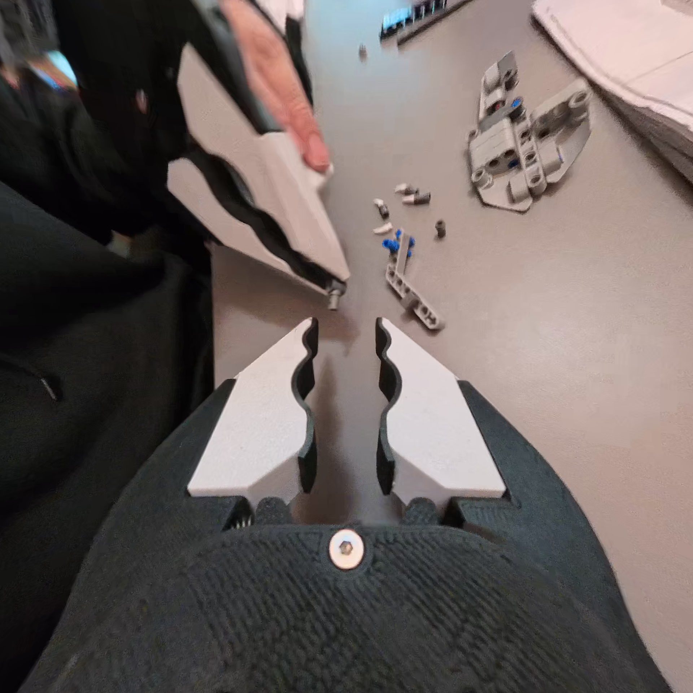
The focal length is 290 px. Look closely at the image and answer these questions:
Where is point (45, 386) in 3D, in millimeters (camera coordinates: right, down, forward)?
(-198, 26, 191)

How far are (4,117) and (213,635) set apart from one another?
399mm

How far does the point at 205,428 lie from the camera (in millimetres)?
76

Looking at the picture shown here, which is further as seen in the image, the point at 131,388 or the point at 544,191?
the point at 131,388

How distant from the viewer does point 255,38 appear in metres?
0.12

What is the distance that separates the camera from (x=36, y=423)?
180 millimetres

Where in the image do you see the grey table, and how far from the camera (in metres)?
[525,412], 0.132 metres

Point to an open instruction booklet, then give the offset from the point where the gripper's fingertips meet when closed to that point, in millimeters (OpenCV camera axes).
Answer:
[637, 75], offset (151, -127, -1)

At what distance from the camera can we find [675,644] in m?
0.10

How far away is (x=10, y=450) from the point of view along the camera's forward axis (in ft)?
0.55

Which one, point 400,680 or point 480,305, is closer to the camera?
point 400,680

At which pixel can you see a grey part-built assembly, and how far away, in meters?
(525,150), 0.159 meters

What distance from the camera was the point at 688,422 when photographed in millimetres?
109

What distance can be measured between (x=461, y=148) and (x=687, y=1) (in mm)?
123

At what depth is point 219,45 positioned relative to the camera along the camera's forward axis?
0.10 metres

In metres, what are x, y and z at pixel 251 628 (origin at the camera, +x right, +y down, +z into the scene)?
(-0.014, 0.040, 0.041)

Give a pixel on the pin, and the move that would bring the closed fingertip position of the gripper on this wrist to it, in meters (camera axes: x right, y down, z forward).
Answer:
(334, 296), offset (-0.006, -0.010, -0.008)

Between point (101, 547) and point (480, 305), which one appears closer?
point (101, 547)

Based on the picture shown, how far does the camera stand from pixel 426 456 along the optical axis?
7.0 cm

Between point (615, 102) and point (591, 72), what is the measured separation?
0.03 metres

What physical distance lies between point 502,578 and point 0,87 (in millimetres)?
438

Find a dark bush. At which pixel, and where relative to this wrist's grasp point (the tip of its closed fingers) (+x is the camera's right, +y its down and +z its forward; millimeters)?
(440, 228), offset (55, -55, 17)
